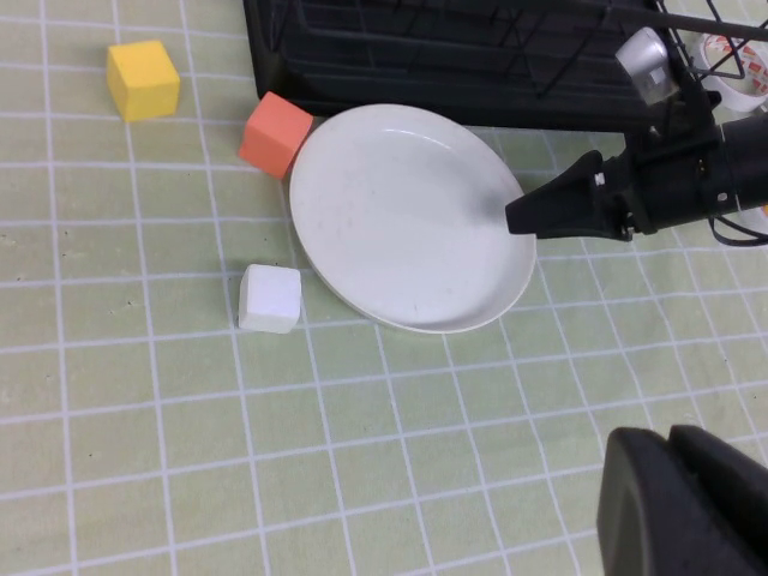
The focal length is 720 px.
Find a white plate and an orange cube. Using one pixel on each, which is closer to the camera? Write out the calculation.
White plate: pixel (401, 195), depth: about 57.0 cm
Orange cube: pixel (279, 125), depth: about 50.9 cm
Compare the depths: 50.9 < 57.0
Closer to the camera: orange cube
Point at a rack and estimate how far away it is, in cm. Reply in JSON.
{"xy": [492, 63], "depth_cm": 63.7}
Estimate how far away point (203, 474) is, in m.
0.421
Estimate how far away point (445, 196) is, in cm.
58.4
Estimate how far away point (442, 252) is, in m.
0.555
